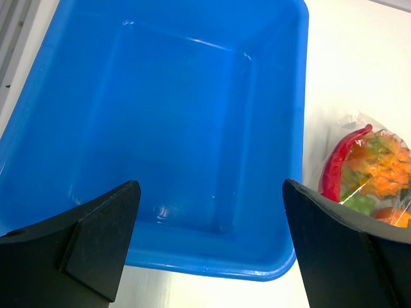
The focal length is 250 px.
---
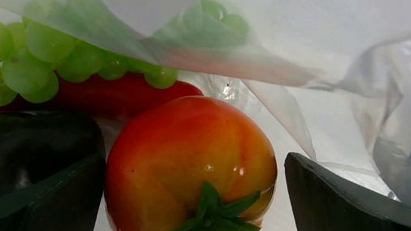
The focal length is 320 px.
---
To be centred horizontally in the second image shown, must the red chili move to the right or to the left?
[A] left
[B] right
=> B
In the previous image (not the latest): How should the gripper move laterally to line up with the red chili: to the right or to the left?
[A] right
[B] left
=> A
